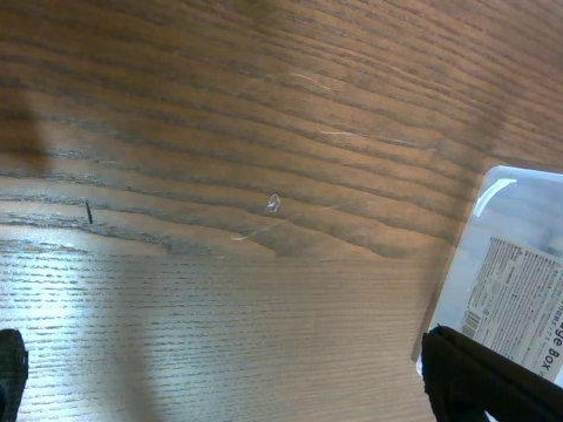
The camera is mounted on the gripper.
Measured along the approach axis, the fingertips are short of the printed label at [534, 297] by 9.6 cm.
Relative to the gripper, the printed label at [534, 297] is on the right.
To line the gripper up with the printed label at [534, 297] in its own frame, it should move 16.4 cm right and 6.2 cm down.
